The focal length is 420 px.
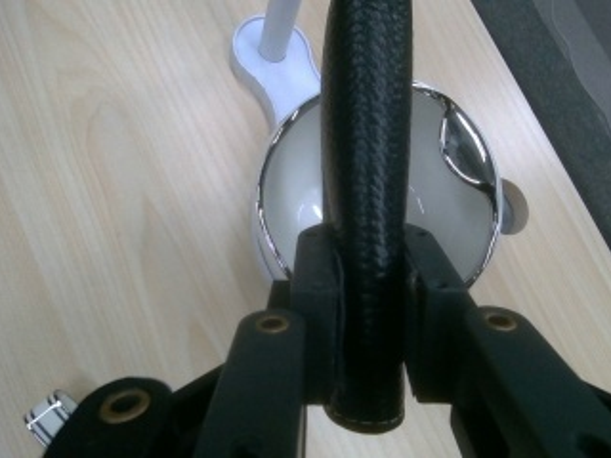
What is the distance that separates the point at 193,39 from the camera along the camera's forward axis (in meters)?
0.307

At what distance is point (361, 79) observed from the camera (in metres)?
0.090

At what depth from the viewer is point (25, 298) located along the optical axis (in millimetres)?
244

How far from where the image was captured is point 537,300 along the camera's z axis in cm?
33.0

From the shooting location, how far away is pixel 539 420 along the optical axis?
0.049 meters

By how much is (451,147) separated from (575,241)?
0.766 ft

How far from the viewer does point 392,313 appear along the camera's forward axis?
92 mm

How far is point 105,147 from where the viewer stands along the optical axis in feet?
0.898

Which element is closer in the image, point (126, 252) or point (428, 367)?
point (428, 367)

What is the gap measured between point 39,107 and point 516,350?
11.97 inches

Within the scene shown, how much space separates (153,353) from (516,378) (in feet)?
0.777

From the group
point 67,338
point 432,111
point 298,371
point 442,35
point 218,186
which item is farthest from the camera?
point 442,35

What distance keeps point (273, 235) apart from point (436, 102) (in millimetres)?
107

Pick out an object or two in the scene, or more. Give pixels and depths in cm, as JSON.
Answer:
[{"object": "black textured leather wallet", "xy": [369, 144], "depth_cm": 9.1}]

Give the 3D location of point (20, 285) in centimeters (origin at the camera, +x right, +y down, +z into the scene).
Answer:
(-16.4, 3.2, 24.5)

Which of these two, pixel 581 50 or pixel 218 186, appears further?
pixel 581 50

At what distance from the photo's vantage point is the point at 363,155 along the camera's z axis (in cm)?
9.1

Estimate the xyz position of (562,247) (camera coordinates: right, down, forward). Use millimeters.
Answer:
(224, 16, 349)
